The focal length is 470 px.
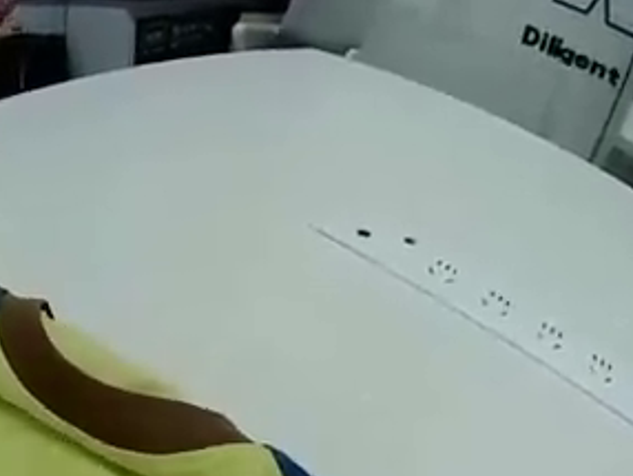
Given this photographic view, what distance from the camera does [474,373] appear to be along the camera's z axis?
0.760ft

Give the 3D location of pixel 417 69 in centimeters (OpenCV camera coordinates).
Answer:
(21.5, -36.9, 94.9)

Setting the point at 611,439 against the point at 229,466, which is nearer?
the point at 229,466

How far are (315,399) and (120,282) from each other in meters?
0.124

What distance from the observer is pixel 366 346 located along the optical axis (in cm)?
23.3

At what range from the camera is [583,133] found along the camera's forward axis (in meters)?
2.089

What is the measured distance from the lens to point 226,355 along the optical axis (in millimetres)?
210

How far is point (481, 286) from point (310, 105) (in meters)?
0.358

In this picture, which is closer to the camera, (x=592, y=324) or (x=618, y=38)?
(x=592, y=324)

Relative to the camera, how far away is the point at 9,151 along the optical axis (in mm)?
355

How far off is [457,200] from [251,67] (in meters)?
0.446

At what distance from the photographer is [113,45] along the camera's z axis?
5.952 feet

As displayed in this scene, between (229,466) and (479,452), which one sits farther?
(479,452)

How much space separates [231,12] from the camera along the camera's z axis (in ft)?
6.727

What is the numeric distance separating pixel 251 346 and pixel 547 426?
16.0 centimetres

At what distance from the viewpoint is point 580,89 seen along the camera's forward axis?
2029 mm

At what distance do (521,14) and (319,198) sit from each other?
7.572 ft

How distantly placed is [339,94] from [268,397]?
53.8 centimetres

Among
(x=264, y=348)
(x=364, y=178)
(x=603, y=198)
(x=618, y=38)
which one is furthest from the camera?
(x=618, y=38)

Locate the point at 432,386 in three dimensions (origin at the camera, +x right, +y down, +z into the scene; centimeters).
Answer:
(5.8, 7.2, 21.8)

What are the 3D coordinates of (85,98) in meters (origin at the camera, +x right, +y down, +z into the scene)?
(-0.270, -0.177, 0.493)

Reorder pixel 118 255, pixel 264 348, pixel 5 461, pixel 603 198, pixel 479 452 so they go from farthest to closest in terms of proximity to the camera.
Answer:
pixel 603 198, pixel 118 255, pixel 264 348, pixel 479 452, pixel 5 461

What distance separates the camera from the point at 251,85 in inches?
24.22
